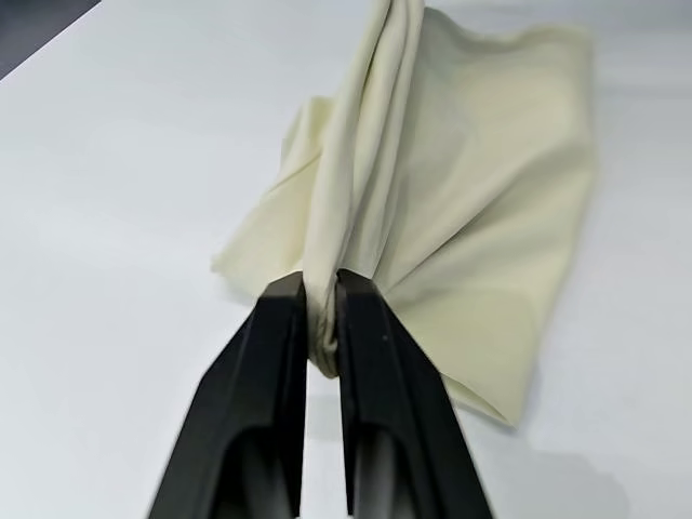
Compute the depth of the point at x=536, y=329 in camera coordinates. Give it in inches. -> 5.8 in
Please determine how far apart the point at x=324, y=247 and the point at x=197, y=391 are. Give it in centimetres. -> 4.8 cm
